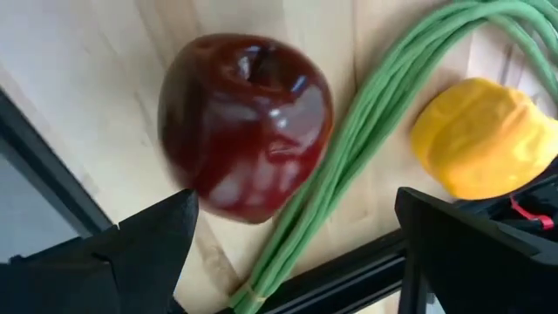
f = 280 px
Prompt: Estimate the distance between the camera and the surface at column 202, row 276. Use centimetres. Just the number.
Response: 22.9

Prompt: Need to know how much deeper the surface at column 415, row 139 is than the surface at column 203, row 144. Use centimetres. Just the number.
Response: 11.0

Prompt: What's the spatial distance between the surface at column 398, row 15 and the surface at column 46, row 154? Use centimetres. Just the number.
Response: 21.6

